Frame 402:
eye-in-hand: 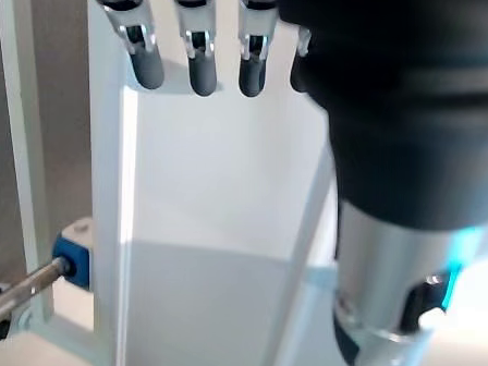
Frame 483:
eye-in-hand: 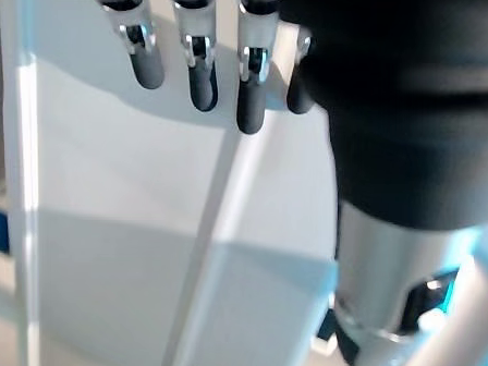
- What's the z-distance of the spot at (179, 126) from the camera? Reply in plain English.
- The range from the camera to the spot at (179, 126) is 19 centimeters.
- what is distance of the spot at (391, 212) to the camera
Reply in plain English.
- Along the camera's viewing axis, the spot at (391, 212) is 6 centimeters out.
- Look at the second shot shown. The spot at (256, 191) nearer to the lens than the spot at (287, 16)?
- No.
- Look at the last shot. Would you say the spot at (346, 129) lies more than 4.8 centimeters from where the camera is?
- Yes.
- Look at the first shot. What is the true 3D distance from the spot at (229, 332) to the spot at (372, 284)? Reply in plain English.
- From the spot at (229, 332) to the spot at (372, 284) it is 22 centimeters.
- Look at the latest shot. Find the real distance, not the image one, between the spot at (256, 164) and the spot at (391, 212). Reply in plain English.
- Measured in 3D, the distance from the spot at (256, 164) to the spot at (391, 212) is 13 centimeters.
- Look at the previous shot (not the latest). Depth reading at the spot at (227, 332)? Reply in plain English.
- The spot at (227, 332) appears at a camera distance of 27 centimeters.
